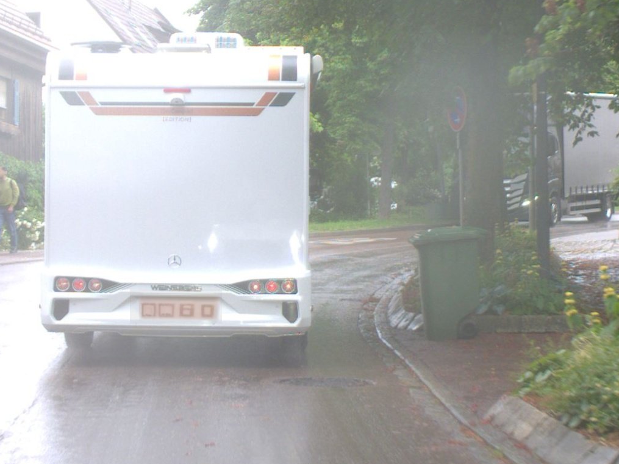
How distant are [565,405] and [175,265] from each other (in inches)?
196

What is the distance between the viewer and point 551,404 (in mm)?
13005

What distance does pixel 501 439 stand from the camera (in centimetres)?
1260

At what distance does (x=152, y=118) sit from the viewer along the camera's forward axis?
16.9m

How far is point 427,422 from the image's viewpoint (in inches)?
526

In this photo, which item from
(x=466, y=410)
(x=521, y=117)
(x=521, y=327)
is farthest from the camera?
(x=521, y=117)

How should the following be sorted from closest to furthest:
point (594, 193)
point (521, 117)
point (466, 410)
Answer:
1. point (466, 410)
2. point (521, 117)
3. point (594, 193)

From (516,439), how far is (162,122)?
5.25m

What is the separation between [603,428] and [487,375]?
17.2ft

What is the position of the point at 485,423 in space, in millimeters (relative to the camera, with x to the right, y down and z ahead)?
(1110, 1203, 13298)

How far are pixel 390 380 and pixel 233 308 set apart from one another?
4.79ft

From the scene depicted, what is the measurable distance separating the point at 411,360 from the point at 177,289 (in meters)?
2.72

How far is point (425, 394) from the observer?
15.2 meters

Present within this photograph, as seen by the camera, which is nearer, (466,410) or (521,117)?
(466,410)

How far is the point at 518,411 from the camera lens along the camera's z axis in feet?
43.5

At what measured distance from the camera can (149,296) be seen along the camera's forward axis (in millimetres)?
16827

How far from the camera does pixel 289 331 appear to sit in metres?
16.8

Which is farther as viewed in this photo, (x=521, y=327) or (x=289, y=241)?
(x=521, y=327)

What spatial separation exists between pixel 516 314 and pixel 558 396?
7.86 m

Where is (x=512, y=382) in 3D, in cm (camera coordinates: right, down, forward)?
(156, 115, 1615)

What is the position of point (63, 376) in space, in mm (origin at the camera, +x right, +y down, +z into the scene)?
(-1976, 1152, 16707)

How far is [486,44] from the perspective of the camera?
903 inches

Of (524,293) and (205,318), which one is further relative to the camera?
(524,293)
